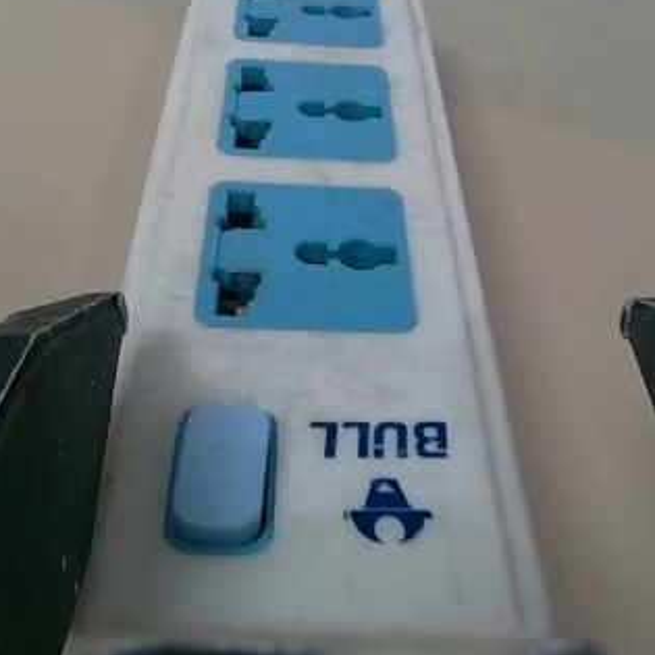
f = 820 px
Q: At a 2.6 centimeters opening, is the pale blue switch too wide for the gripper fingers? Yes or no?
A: no
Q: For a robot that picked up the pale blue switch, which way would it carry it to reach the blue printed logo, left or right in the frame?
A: right
